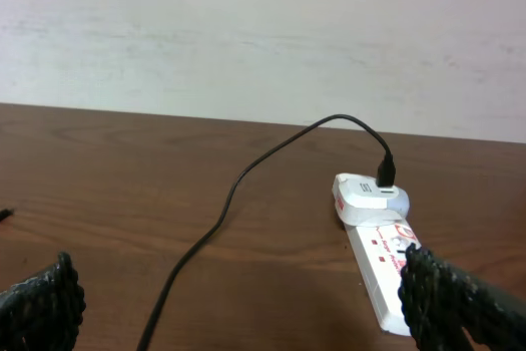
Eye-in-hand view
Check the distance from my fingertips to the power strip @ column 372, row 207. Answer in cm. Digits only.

26.7

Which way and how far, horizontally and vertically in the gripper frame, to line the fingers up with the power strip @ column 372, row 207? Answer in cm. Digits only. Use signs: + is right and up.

[13.6, -9.8]

